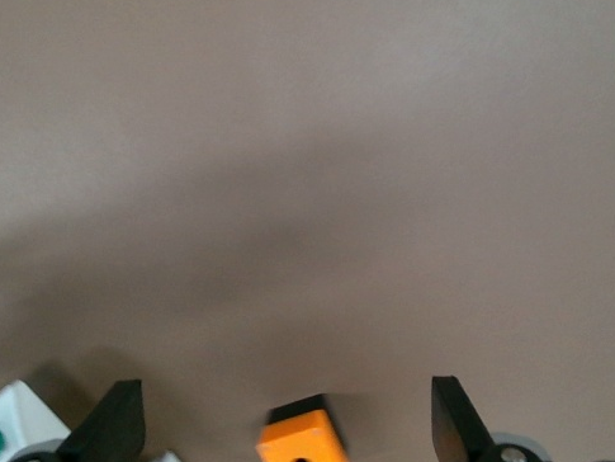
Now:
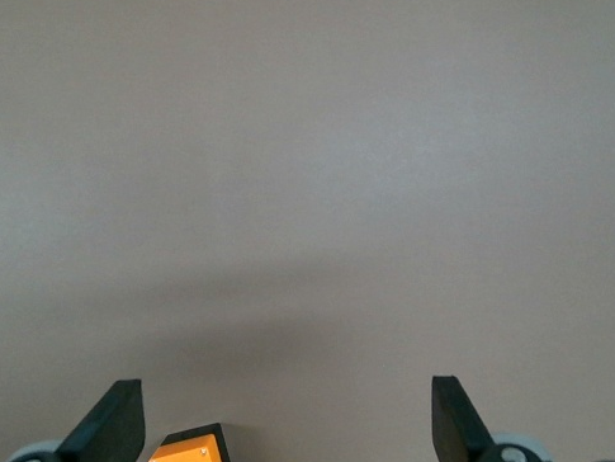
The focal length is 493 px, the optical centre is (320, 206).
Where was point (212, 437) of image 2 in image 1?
[320, 412]
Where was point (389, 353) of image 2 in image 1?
[502, 300]
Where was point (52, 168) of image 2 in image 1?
[85, 149]
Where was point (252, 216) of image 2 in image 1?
[324, 169]
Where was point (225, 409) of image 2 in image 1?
[325, 379]
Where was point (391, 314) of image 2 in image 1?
[500, 257]
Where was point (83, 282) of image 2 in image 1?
[148, 269]
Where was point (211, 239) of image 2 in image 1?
[280, 202]
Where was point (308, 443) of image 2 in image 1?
[421, 402]
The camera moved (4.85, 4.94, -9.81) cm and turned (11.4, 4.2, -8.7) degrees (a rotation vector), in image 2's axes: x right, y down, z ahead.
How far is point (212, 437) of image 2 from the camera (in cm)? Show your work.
In image 1: (320, 412)
Lens distortion: small
Without the rotation = (320, 412) rotated by (-11.4, -4.2, 8.7) degrees = (239, 535)
Disparity in y = 535 - 437 = 98 px
Pixels from centre = 535 - 206 = 329 px
Depth = (focal length · move down - pixels from centre · move ahead) / disparity = (493 · 4.94 - 329 · (-9.81)) / 98 = (2435.42 - (-3227.49)) / 98 = 5662.91 / 98 = 57.8 cm
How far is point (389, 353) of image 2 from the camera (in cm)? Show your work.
In image 1: (502, 300)
Lens distortion: small
Without the rotation = (502, 300) rotated by (-11.4, -4.2, 8.7) degrees = (448, 429)
Disparity in y = 429 - 353 = 76 px
Pixels from centre = 429 - 206 = 223 px
Depth = (focal length · move down - pixels from centre · move ahead) / disparity = (493 · 4.94 - 223 · (-9.81)) / 76 = (2435.42 - (-2187.63)) / 76 = 4623.05 / 76 = 60.8 cm
